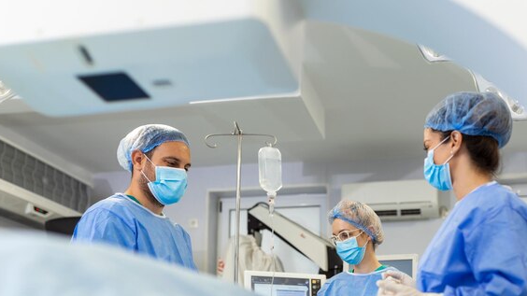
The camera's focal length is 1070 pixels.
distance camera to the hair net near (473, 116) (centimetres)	307
